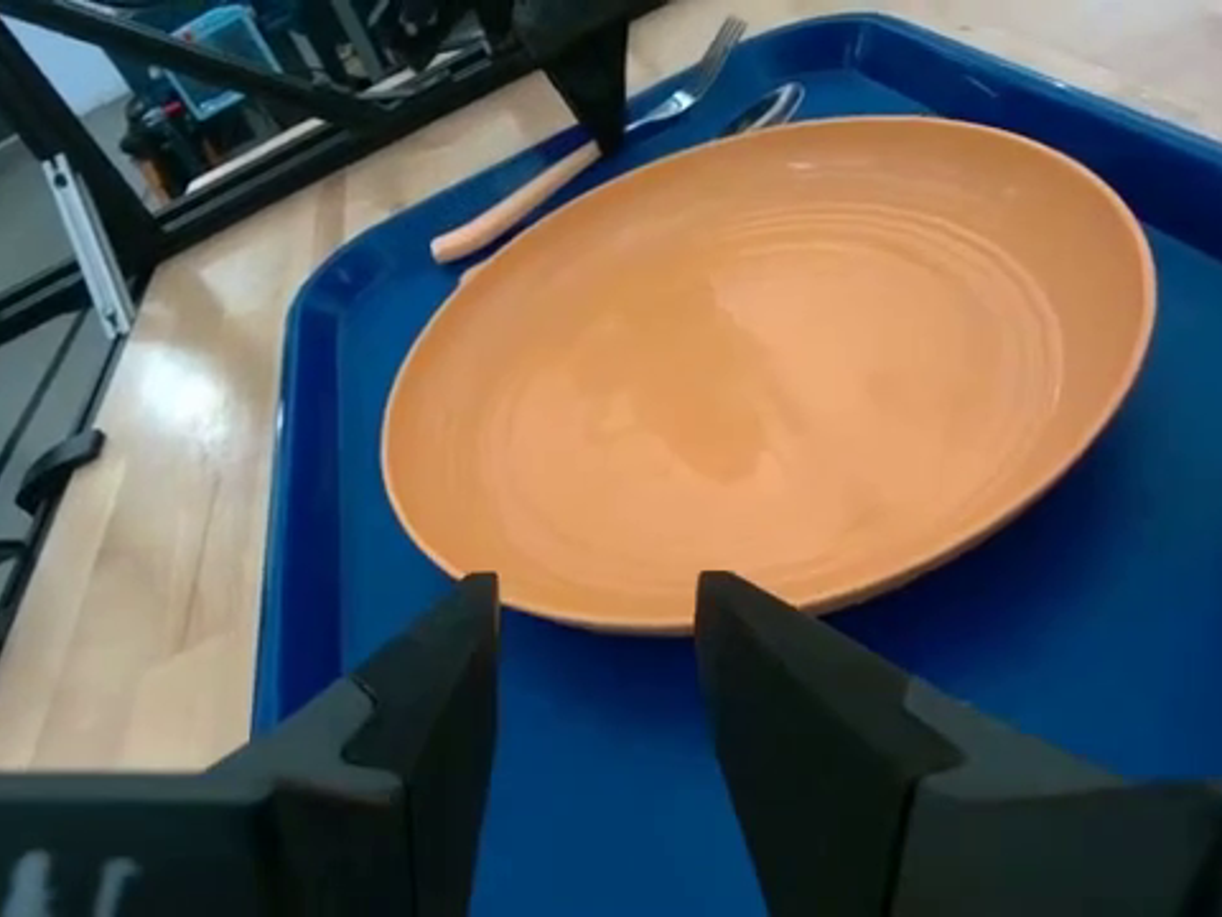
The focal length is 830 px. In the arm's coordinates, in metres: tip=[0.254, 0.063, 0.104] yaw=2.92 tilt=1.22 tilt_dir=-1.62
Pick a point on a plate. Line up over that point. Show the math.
Plate: at (780, 365)
Going straight down, the gripper lands at: (787, 898)
Gap right in the image ≈ 0.037 m
Gap up in the image ≈ 0.158 m
Image right, in the arm's axes = (cos(yaw), sin(yaw)) = (cos(2.92), sin(2.92)) = (-0.976, 0.220)
Image up, in the arm's axes = (-sin(yaw), cos(yaw)) = (-0.220, -0.976)
Move = gap right × image right + gap up × image up = 0.037 × (-0.976, 0.220) + 0.158 × (-0.220, -0.976) = (-0.071, -0.146) m
Target = tip + move = (0.254, 0.063) + (-0.071, -0.146) = (0.183, -0.083) m
Length of the move = √((-0.071)² + (-0.146)²) = 0.162 m
Lined up already (within 0.02 m)? 0.162 ≥ 0.02, so no
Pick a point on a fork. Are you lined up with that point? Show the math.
Fork: at (492, 217)
Going straight down, the gripper lands at: (787, 898)
Gap right in the image ≈ -0.073 m
Gap up in the image ≈ 0.342 m
Image right, in the arm's axes = (cos(yaw), sin(yaw)) = (cos(2.92), sin(2.92)) = (-0.976, 0.220)
Image up, in the arm's axes = (-sin(yaw), cos(yaw)) = (-0.220, -0.976)
Move = gap right × image right + gap up × image up = -0.073 × (-0.976, 0.220) + 0.342 × (-0.220, -0.976) = (-0.004, -0.350) m
Target = tip + move = (0.254, 0.063) + (-0.004, -0.350) = (0.250, -0.287) m
Length of the move = √((-0.004)² + (-0.350)²) = 0.350 m
Lined up (within 0.02 m)? 0.350 ≥ 0.02, so no
